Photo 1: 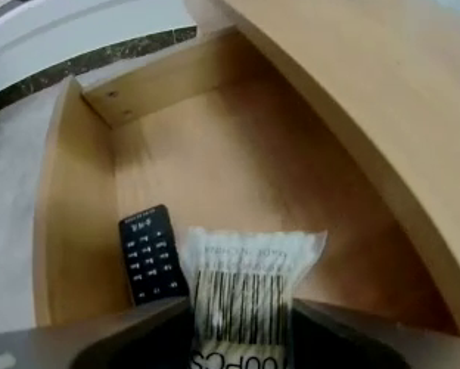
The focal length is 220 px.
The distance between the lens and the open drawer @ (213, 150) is 0.221 meters.
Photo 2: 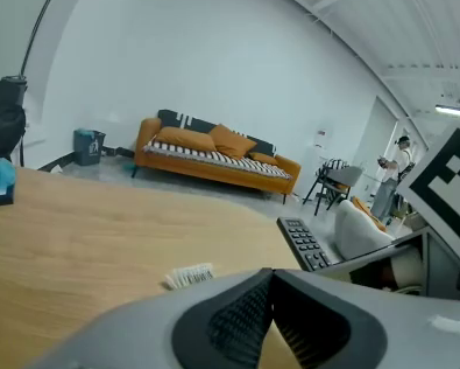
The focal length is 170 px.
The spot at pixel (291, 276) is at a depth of 0.082 meters.
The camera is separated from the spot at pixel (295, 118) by 2.349 meters.
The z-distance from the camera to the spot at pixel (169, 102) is 1.930 meters.
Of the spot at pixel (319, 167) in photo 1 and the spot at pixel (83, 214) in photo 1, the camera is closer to the spot at pixel (83, 214) in photo 1.
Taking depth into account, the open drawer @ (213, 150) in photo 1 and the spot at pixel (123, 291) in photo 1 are 0.153 meters apart.
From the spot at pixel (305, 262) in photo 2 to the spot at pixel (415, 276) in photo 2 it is 0.106 meters.
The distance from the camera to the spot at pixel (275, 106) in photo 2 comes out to 2.227 meters.
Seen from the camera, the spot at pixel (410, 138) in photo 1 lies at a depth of 0.079 meters.
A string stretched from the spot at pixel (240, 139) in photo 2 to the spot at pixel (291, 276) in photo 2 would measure 1.945 meters.
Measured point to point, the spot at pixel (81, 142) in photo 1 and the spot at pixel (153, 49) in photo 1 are 0.904 meters apart.
